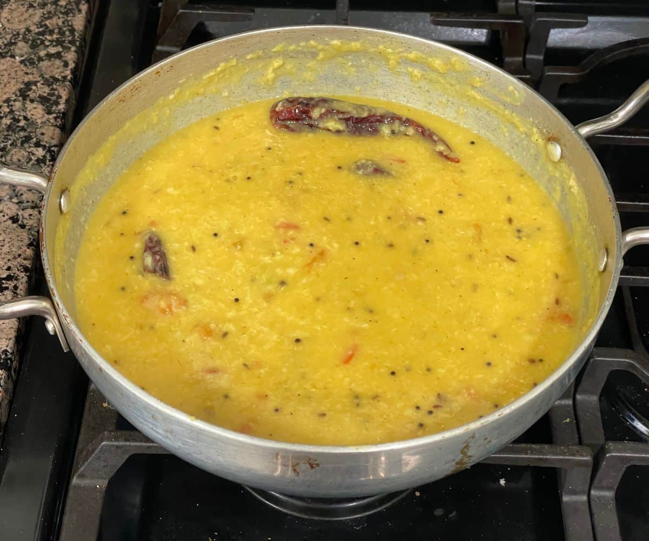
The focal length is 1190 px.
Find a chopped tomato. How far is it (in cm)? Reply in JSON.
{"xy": [164, 301], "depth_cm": 50.7}
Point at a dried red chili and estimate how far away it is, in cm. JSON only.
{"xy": [350, 120], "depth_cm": 58.4}
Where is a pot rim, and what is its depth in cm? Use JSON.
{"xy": [339, 449], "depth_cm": 39.8}
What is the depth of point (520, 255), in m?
0.53
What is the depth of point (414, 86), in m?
0.60
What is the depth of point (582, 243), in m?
0.54
